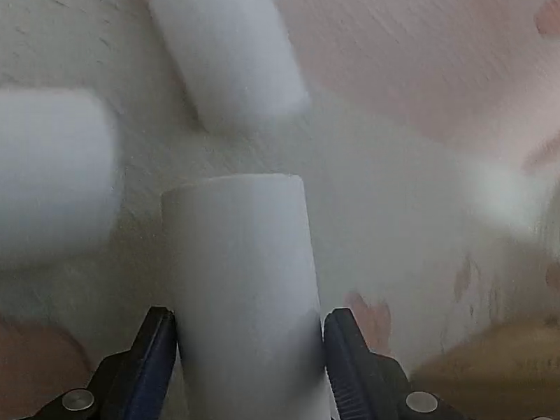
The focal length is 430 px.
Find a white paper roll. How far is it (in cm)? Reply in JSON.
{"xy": [239, 241], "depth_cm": 10.7}
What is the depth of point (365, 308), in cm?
23.7
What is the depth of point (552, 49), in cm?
32.2
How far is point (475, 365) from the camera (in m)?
0.285
